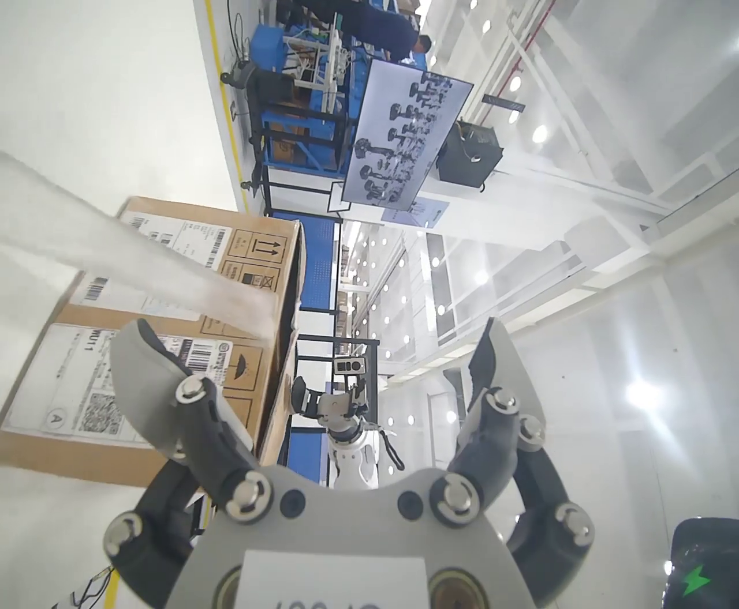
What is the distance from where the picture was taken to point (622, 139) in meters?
3.347

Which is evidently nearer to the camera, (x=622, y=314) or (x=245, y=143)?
(x=245, y=143)

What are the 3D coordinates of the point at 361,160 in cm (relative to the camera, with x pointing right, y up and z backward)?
(7.8, 146.1, -268.4)

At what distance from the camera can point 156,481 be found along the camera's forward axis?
78 mm

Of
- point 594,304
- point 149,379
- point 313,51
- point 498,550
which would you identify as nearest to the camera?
point 498,550

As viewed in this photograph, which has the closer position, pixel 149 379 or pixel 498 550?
pixel 498 550

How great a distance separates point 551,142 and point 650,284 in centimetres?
261.3

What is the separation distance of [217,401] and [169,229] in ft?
0.734

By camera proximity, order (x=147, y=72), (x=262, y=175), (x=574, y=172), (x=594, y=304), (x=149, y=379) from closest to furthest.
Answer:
(x=149, y=379)
(x=147, y=72)
(x=262, y=175)
(x=574, y=172)
(x=594, y=304)

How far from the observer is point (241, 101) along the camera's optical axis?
2.357m

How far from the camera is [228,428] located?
0.257ft

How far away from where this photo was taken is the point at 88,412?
0.164m

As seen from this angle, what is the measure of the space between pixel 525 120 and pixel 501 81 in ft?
2.872

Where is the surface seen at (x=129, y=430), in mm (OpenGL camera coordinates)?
(-139, -75, -164)

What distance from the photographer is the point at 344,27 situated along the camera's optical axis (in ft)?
9.203

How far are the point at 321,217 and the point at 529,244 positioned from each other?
11.213 ft

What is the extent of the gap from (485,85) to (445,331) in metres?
4.449

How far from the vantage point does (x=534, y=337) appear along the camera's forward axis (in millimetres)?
5053

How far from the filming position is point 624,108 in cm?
319.5

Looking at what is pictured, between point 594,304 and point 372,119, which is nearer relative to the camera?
point 372,119

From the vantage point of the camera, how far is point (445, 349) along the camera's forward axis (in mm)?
5239

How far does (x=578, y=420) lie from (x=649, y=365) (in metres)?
1.293

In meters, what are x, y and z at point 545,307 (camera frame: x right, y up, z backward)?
(3.292, 0.032, -4.641)
